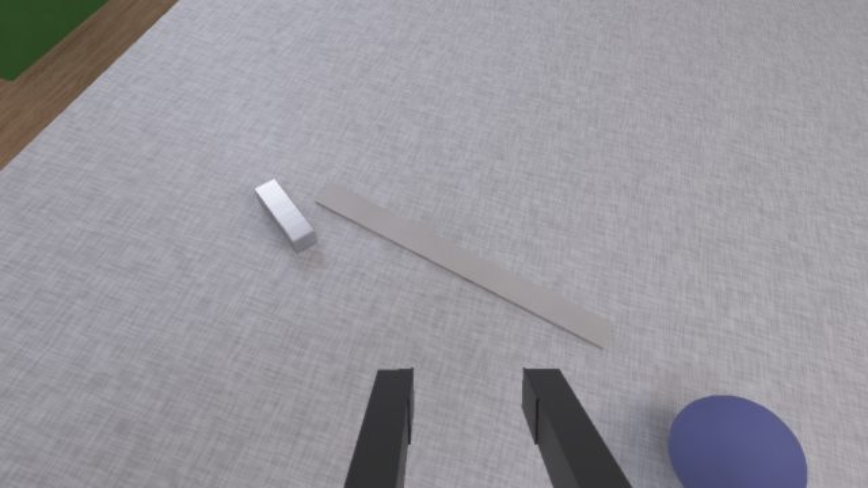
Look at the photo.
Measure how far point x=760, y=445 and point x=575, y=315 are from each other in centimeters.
roughly 12.6 cm

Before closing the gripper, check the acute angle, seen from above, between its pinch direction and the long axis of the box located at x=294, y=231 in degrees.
roughly 51 deg

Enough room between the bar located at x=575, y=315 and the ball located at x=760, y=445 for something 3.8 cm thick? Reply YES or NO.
YES

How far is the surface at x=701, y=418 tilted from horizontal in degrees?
roughly 64 deg

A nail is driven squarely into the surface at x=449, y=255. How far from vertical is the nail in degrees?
roughly 0 deg

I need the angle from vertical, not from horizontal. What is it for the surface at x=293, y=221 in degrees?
roughly 90 deg

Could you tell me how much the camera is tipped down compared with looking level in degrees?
roughly 60 deg

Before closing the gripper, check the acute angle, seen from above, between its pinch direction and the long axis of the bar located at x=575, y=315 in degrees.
roughly 27 deg

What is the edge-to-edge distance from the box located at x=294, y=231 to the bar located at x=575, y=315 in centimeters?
roughly 1.7 cm

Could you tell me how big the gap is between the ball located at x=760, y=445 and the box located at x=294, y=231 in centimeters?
roughly 26.2 cm

